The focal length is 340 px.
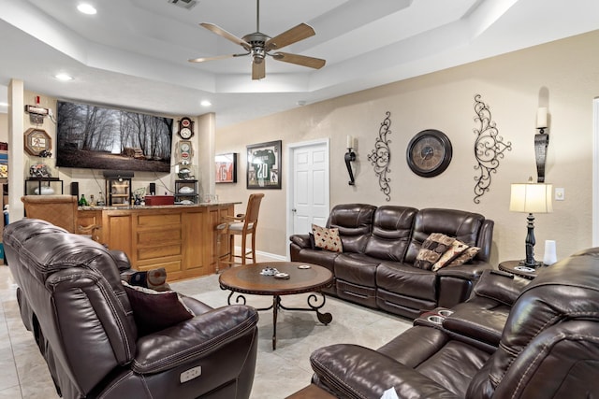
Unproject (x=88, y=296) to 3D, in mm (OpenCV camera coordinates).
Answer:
(-781, 360, 1244)

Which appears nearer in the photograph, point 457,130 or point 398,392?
point 398,392

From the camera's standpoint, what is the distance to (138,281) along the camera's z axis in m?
2.05

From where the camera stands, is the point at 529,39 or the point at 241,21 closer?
the point at 529,39

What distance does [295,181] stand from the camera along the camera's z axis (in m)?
5.99

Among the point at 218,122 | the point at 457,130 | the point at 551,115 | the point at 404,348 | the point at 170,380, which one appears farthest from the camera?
the point at 218,122

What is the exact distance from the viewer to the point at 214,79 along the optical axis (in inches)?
191

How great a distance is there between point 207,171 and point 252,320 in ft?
15.8

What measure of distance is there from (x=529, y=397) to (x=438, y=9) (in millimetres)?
3354

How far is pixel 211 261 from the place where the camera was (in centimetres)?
512

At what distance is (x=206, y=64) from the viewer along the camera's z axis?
451 cm

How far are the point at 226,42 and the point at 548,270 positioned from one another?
421 cm

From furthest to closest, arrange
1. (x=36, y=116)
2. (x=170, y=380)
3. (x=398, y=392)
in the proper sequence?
1. (x=36, y=116)
2. (x=170, y=380)
3. (x=398, y=392)

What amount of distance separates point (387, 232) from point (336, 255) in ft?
2.33

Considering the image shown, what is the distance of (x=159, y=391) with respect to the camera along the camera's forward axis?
136 cm

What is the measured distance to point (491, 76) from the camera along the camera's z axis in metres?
3.65

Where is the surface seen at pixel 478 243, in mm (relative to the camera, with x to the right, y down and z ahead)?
(1800, 442, 3375)

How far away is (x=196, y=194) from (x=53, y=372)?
14.7 ft

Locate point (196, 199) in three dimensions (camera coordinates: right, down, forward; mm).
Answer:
(-1937, 0, 6293)

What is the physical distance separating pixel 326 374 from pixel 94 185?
17.9 ft

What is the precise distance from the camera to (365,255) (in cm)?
407

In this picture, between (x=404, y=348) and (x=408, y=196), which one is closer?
(x=404, y=348)

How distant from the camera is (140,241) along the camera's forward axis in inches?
173
